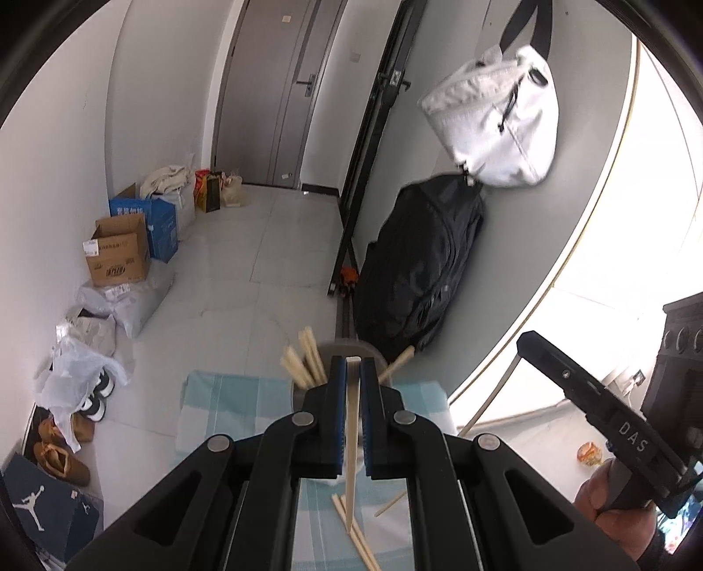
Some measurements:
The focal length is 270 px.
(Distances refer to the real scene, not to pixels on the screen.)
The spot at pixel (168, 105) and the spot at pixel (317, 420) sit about 189 cm from each other.
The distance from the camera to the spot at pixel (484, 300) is 49 cm.
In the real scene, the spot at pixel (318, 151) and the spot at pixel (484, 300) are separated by 217 cm, point to point.
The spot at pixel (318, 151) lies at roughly 213 cm from the camera.
